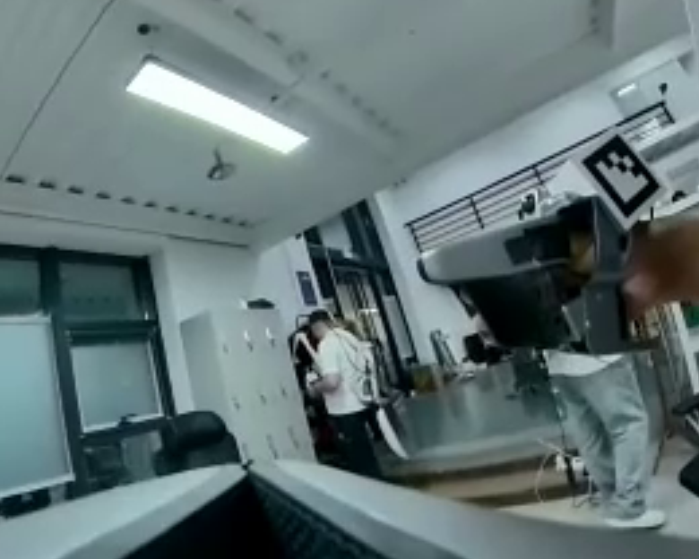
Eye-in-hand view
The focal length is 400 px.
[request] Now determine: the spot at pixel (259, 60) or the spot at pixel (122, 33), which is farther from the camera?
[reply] the spot at pixel (259, 60)
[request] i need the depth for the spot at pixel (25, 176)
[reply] 2.08 m
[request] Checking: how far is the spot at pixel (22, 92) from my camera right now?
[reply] 1.52 m
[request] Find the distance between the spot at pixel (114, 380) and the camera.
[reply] 2.90 m
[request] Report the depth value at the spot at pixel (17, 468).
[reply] 2.02 m
